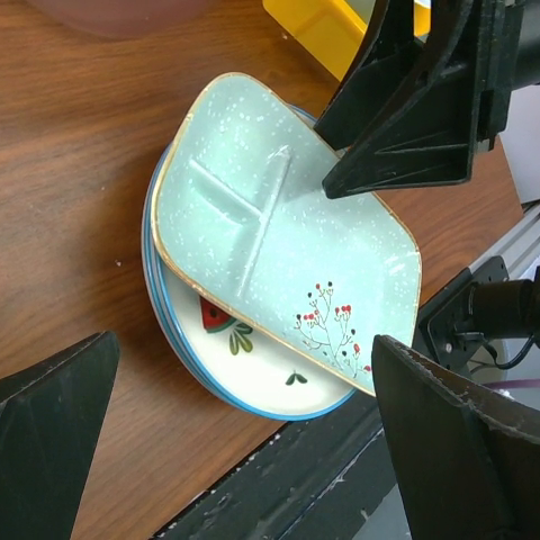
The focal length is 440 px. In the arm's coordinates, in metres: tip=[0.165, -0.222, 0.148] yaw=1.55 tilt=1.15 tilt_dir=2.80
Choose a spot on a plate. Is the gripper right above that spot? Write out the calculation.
Plate: pixel (318, 272)
Where the gripper would land: (113, 353)
Offset right in the image ≈ 0.115 m
Offset up in the image ≈ 0.054 m
Image right, in the arm's axes = (cos(yaw), sin(yaw)) = (cos(1.55), sin(1.55)) = (0.021, 1.000)
Image up, in the arm's axes = (-sin(yaw), cos(yaw)) = (-1.000, 0.021)
Move = offset right · image right + offset up · image up = 0.115 · (0.021, 1.000) + 0.054 · (-1.000, 0.021) = (-0.052, 0.116) m
New position = tip + move = (0.165, -0.222) + (-0.052, 0.116) = (0.113, -0.106) m
Length of the move = √((-0.052)² + 0.116²) = 0.127 m
Lined up (within 0.02 m)? 0.127 ≥ 0.02, so no
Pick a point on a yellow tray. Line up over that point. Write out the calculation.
Yellow tray: pixel (329, 27)
Where the gripper would land: (113, 353)
Offset right in the image ≈ 0.139 m
Offset up in the image ≈ 0.262 m
Image right, in the arm's axes = (cos(yaw), sin(yaw)) = (cos(1.55), sin(1.55)) = (0.021, 1.000)
Image up, in the arm's axes = (-sin(yaw), cos(yaw)) = (-1.000, 0.021)
Move = offset right · image right + offset up · image up = 0.139 · (0.021, 1.000) + 0.262 · (-1.000, 0.021) = (-0.259, 0.145) m
New position = tip + move = (0.165, -0.222) + (-0.259, 0.145) = (-0.094, -0.077) m
Length of the move = √((-0.259)² + 0.145²) = 0.297 m
Lined up to begin with (within 0.02 m)? 0.297 ≥ 0.02, so no
